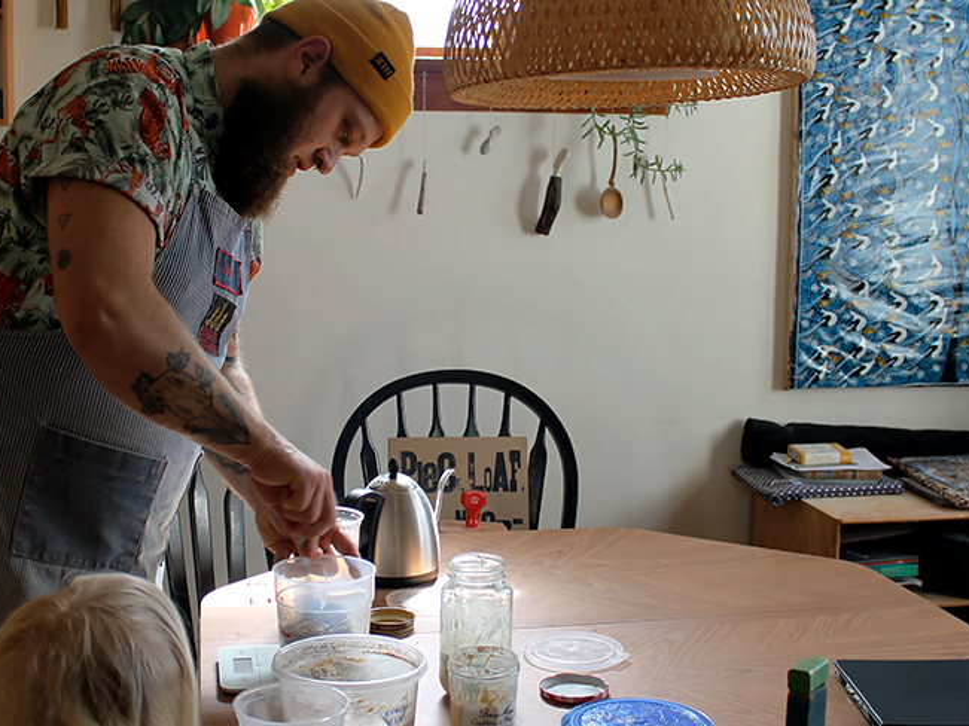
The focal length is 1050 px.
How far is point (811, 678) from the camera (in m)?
0.82
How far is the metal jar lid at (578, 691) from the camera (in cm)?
125.5
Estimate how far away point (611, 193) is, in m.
2.87
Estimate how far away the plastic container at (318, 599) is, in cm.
137.0
